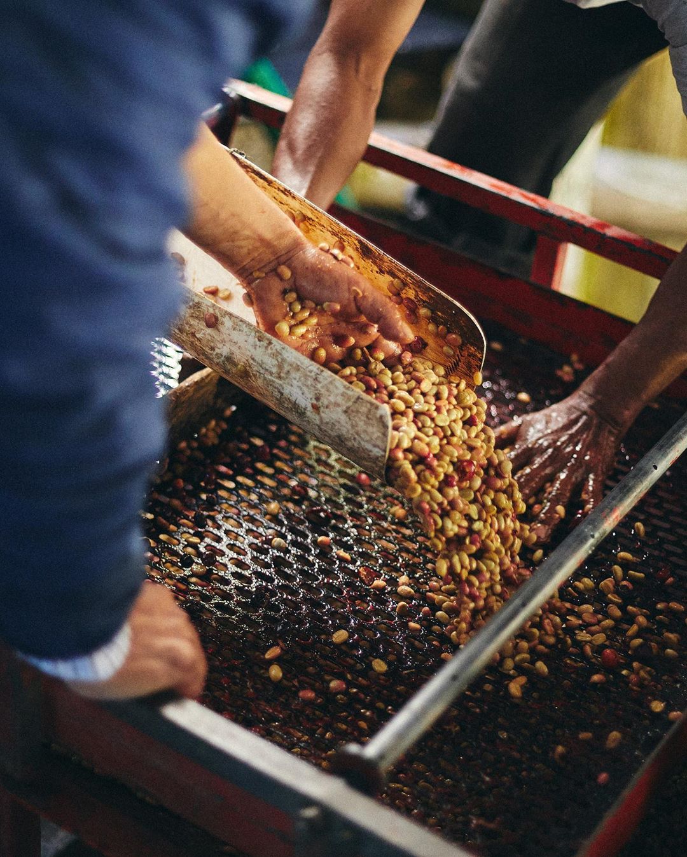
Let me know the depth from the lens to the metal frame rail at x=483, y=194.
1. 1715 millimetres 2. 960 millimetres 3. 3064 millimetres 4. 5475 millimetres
1.
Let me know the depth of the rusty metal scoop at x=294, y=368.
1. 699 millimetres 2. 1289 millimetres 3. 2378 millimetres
2.
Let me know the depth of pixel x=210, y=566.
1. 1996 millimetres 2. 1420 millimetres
2.
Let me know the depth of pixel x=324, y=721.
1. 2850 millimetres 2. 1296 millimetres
2.
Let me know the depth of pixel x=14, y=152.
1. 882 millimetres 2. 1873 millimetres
1.
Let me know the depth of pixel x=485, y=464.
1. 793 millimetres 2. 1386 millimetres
2.
